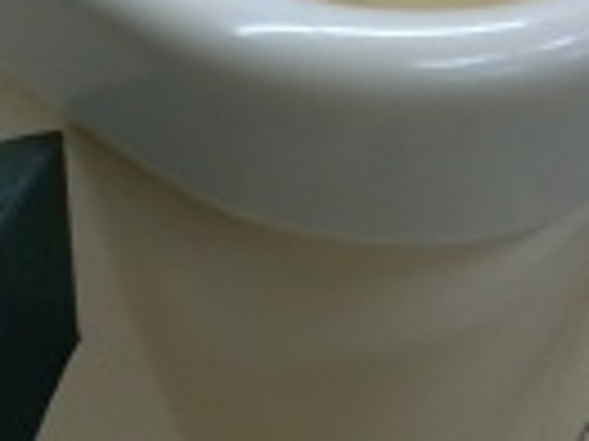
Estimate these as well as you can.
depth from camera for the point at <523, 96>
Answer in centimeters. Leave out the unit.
7.2

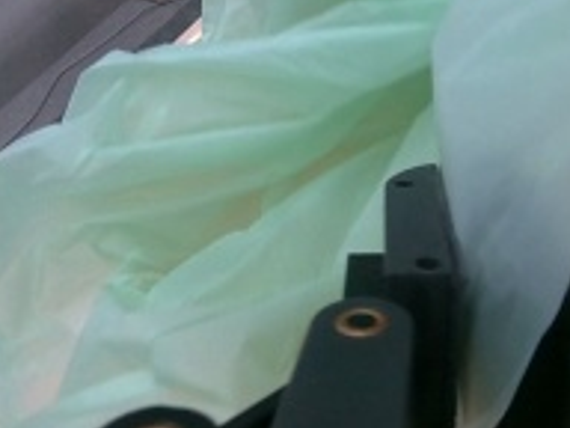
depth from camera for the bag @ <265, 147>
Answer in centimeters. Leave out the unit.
21.6

